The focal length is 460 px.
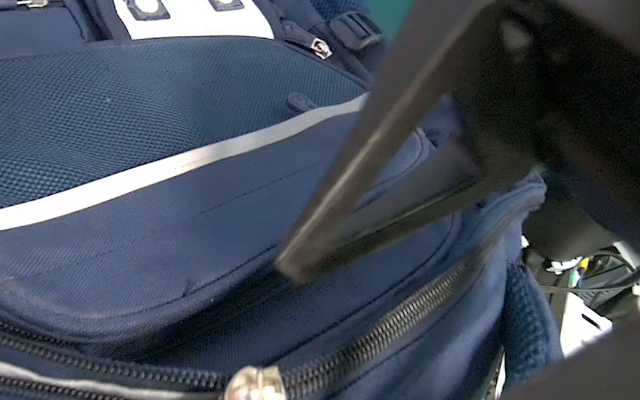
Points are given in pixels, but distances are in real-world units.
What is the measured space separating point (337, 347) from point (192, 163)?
0.295 ft

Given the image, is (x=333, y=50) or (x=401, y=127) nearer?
(x=401, y=127)

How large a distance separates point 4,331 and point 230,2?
0.225 metres

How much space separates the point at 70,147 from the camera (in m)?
0.159

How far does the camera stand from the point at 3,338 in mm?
123

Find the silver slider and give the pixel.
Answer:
(257, 396)

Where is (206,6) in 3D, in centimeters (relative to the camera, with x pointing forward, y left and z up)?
(27.6, 7.2, 11.3)

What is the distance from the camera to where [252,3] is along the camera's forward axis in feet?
0.966

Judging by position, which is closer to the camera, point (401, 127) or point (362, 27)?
point (401, 127)

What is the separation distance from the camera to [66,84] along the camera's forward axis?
0.171 metres

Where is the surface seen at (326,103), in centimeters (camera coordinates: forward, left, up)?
(22.5, -0.2, 4.4)

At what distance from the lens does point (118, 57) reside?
18.6 cm

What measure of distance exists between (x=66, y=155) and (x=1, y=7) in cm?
12.8

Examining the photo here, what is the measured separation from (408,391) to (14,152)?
0.484 ft

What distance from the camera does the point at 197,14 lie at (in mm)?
269

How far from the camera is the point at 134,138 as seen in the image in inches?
6.75

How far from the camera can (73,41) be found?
0.233 metres
